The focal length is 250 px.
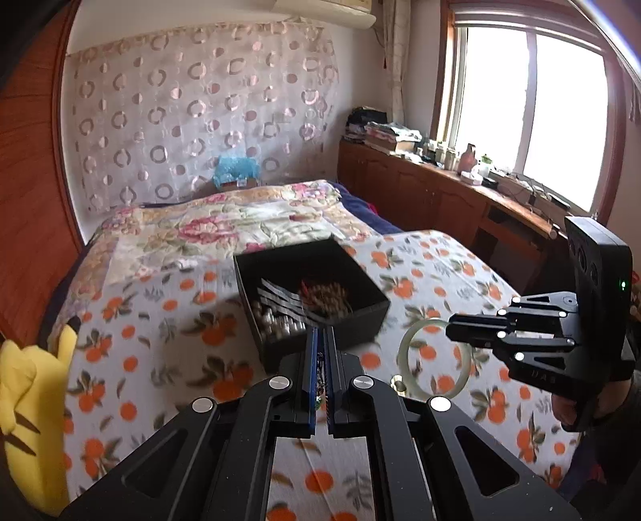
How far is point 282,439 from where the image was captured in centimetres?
16.6

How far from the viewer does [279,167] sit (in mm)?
1974

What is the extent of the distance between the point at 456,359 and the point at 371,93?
2452 mm

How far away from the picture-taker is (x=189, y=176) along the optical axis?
1.672 metres

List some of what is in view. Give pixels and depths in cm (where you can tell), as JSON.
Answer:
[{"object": "black open box", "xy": [311, 287], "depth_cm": 28.3}, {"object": "wooden cabinet", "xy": [449, 200], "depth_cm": 128.3}, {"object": "gold ring", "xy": [398, 384]}, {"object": "yellow plush toy", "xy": [24, 405]}]

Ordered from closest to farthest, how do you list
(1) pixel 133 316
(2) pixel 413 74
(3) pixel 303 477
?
(3) pixel 303 477, (1) pixel 133 316, (2) pixel 413 74

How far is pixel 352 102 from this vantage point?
186.8cm

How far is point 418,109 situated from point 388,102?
29.2cm

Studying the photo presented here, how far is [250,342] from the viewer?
0.794ft

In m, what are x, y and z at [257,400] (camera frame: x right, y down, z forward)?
(-0.019, 0.039, 0.067)

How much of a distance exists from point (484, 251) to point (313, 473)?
5.343 feet

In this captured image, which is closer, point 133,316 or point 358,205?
point 133,316

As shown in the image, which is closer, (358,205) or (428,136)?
(358,205)

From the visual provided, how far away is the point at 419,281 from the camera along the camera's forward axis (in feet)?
1.134

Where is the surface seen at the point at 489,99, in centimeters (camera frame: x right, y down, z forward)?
(127.3, -130.3, 116.1)

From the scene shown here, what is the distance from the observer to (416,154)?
159.6 centimetres

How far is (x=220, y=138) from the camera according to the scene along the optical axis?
5.378 feet

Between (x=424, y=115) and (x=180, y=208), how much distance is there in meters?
1.937
